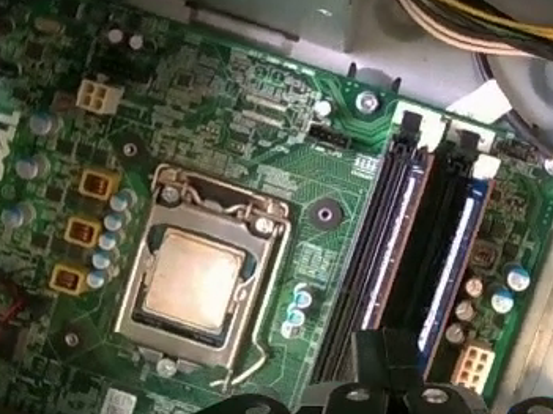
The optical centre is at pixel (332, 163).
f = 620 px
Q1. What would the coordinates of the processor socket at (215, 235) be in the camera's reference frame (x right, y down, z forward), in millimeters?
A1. (-43, 26, 224)

